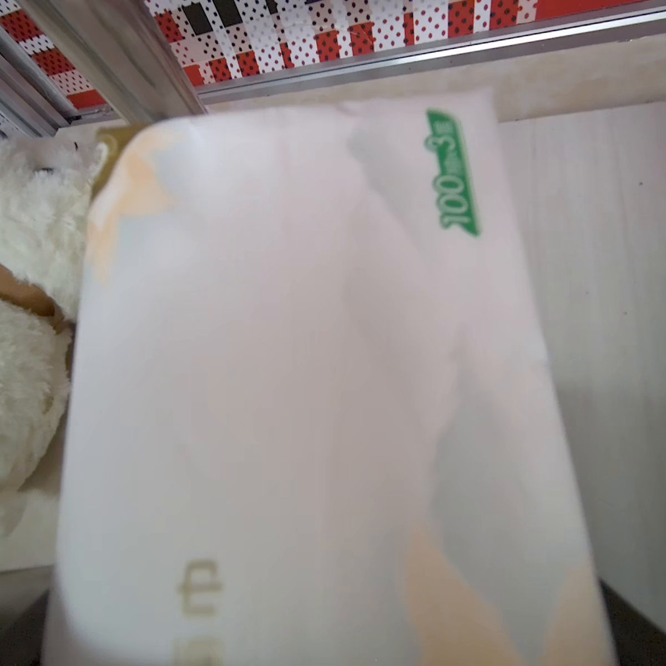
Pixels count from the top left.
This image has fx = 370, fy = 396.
[INFO] TCP lateral offset to the end white tissue pack: right by 6 millimeters
[INFO] required vertical TCP shift to the end white tissue pack, wrist frame: up by 72 millimeters
[INFO] the end white tissue pack camera range: 67 millimeters
